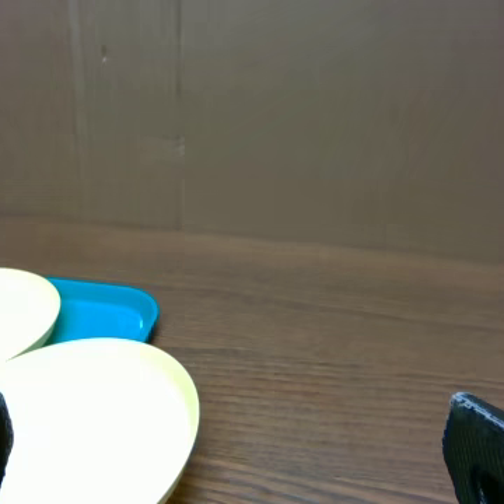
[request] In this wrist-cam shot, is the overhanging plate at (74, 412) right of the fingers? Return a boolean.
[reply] false
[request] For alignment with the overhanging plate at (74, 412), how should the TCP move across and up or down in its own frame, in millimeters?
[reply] 110 millimeters to the left and 171 millimeters down.
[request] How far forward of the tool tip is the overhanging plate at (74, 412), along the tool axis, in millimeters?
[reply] Approximately 177 millimeters.
